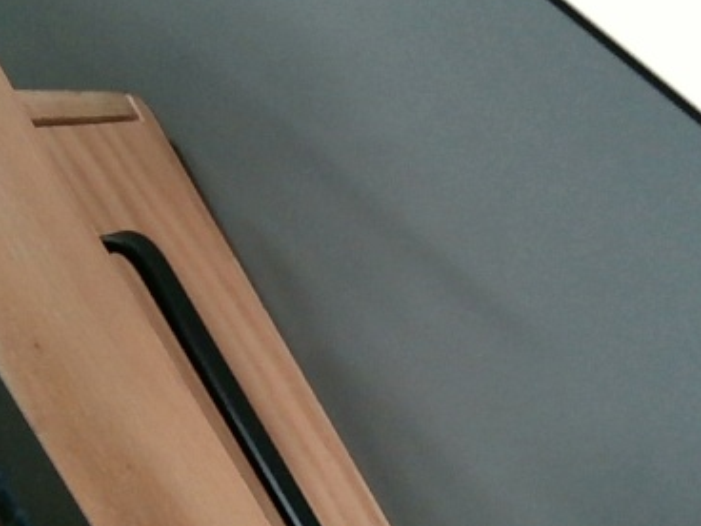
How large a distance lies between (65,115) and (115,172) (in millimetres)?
33

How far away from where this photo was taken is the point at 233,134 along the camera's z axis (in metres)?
0.40

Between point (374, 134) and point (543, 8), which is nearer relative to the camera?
point (543, 8)

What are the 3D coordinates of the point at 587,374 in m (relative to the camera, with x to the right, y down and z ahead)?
(0.117, 0.056, 0.367)

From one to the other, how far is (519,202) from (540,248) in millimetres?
24

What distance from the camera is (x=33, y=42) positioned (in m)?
0.42

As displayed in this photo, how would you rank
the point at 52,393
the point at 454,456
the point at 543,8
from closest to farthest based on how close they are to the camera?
1. the point at 52,393
2. the point at 543,8
3. the point at 454,456

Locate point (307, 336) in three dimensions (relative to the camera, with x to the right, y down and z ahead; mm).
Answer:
(-24, 41, 407)

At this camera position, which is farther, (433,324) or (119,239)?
(433,324)

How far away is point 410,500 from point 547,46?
0.25 metres

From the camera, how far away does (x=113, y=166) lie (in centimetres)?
33.6

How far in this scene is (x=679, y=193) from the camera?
13.34 inches

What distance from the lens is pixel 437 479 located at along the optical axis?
402 millimetres

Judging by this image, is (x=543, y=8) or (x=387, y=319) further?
(x=387, y=319)

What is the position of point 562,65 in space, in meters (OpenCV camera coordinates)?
(0.095, -0.088, 0.342)

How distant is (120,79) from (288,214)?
0.399 ft

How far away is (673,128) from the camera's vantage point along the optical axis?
0.34 metres

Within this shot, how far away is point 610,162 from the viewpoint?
34.5cm

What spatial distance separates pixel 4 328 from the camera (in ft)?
0.58

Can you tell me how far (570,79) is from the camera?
0.34 metres

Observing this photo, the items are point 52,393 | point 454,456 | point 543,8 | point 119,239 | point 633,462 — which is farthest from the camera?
point 454,456

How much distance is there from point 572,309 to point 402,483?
13.6 centimetres

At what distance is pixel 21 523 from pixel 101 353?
3.61 inches
